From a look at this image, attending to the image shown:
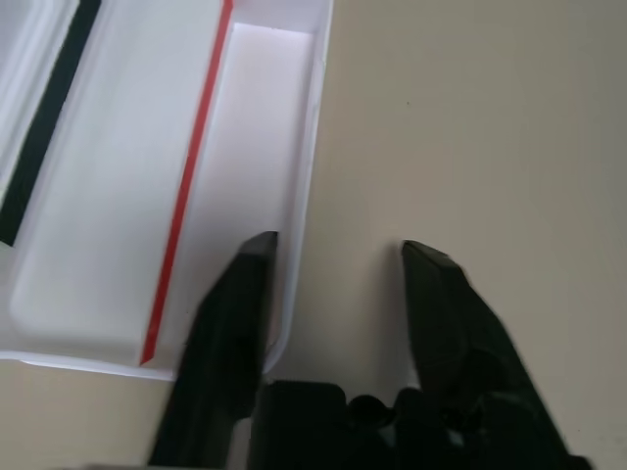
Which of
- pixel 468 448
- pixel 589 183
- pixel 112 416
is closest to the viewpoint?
pixel 468 448

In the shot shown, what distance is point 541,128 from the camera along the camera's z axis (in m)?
0.142

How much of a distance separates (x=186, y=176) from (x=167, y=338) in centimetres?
5.2

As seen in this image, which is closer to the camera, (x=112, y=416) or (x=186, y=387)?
(x=186, y=387)

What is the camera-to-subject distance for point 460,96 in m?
0.143

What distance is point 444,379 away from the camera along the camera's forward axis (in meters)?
0.084

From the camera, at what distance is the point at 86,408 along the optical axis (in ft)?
0.351

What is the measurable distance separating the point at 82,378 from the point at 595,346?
0.508 ft

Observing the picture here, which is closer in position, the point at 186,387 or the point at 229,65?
the point at 186,387

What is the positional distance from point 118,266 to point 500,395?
0.351 feet

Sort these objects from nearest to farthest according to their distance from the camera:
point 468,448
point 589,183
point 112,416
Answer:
point 468,448 → point 112,416 → point 589,183

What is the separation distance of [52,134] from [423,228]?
126mm

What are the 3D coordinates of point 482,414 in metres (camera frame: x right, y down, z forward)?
(0.027, 0.028, 0.061)

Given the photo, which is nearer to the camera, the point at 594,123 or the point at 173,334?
the point at 173,334

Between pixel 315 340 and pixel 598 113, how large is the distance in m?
0.137

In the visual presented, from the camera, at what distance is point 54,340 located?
4.42 inches

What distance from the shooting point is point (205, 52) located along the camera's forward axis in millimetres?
145

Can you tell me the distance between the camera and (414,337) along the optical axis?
101 millimetres

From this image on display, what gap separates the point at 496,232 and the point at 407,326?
1.77 inches

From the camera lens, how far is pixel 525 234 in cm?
13.1

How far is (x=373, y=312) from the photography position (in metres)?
0.120

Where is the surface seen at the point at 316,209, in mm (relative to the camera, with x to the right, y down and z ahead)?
(2, -9, 129)

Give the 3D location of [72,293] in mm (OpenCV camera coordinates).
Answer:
(-72, 17, 116)
